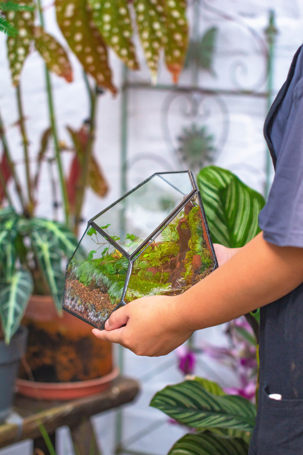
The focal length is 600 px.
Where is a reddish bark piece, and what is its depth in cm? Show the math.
Position in the image: (183, 235)
Endpoints: (182, 218), (184, 251)
Size in the image = sqrt((184 - 182)^2 + (251 - 218)^2) = 33 px
True size ≈ 4.3 cm
Distance = focal length * true size / size in the image = 600 * 4.3 / 33 = 78.2 cm
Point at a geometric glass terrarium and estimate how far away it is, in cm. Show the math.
Position in the image: (140, 248)
Endpoints: (65, 310), (200, 198)
Size in the image = sqrt((200 - 65)^2 + (310 - 198)^2) = 175 px
True size ≈ 23.0 cm
Distance = focal length * true size / size in the image = 600 * 23.0 / 175 = 78.9 cm
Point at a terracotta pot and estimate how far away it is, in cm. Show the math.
Position in the image: (65, 388)
Endpoints: (18, 392), (116, 377)
Size in the image = sqrt((116 - 18)^2 + (392 - 377)^2) = 99 px
True size ≈ 23.4 cm
Distance = focal length * true size / size in the image = 600 * 23.4 / 99 = 141.8 cm
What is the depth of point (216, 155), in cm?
186.0
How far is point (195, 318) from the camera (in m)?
0.72
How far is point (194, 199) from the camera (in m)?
0.79
